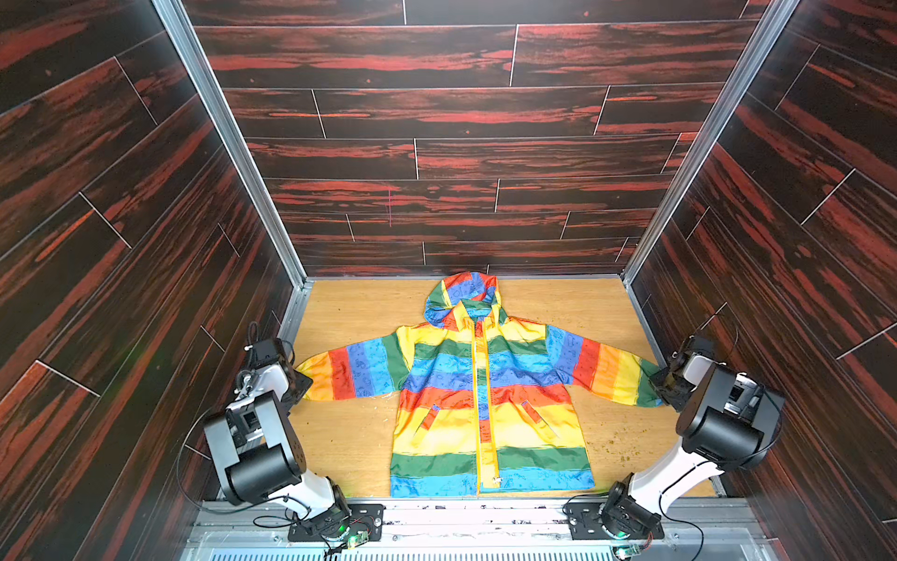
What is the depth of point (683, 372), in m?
0.690
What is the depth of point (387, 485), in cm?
80.0
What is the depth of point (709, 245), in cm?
86.8
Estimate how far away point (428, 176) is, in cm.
94.5
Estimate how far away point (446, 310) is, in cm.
111.7
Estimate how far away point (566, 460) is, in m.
0.829
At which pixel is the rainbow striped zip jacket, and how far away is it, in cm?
(479, 394), 94.4 cm
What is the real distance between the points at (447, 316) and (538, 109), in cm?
60.7
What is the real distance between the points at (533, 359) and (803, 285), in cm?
58.6
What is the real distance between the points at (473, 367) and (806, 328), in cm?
70.6
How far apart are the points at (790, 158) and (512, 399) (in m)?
0.770
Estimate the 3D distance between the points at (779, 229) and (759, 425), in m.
0.449
